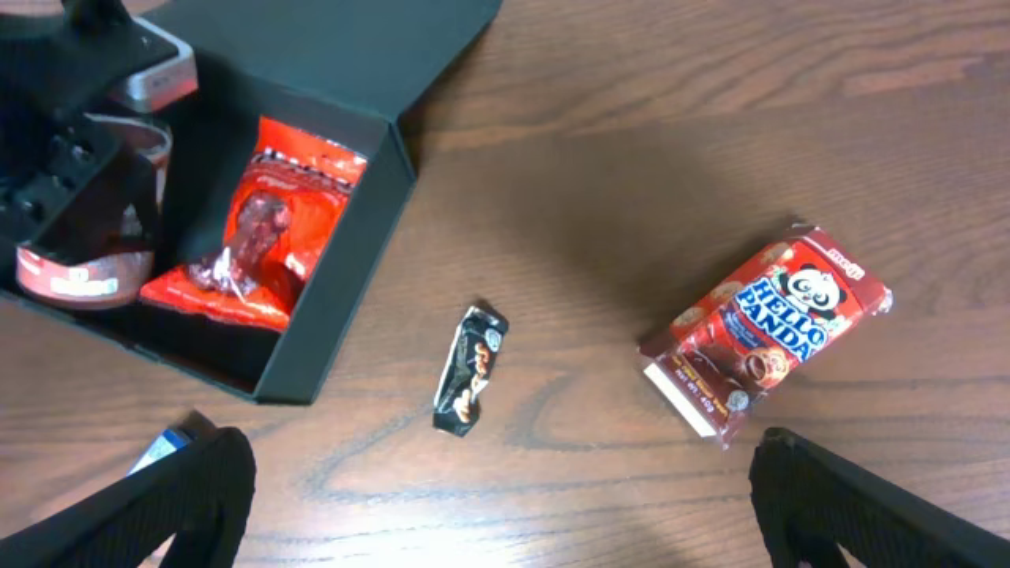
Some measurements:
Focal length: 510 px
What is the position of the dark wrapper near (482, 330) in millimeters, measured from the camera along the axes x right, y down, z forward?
(-12, 32, 340)
